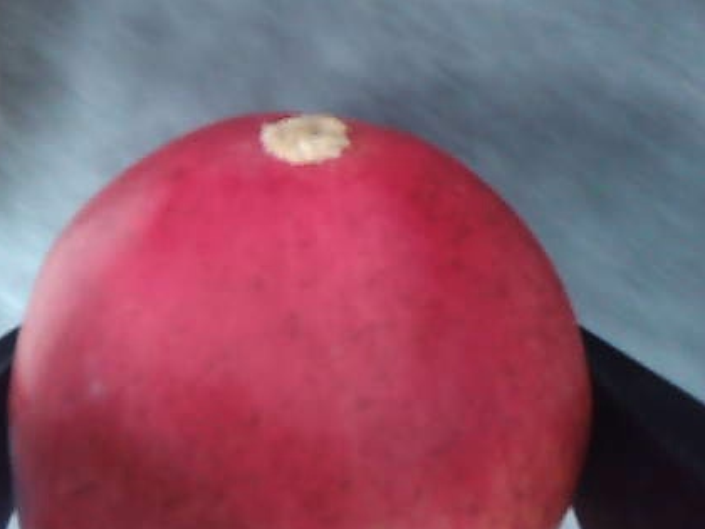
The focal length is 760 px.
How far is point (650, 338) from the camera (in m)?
0.135
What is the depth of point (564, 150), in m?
0.131
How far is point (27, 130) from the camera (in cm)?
15.9
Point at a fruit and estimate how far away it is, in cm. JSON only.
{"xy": [301, 346], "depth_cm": 7.4}
